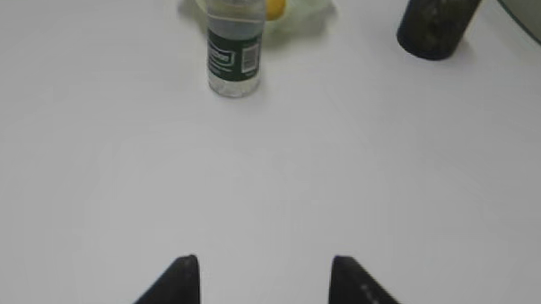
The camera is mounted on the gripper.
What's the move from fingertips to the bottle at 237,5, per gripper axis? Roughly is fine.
left: 20 mm, up: 67 mm, forward: 338 mm

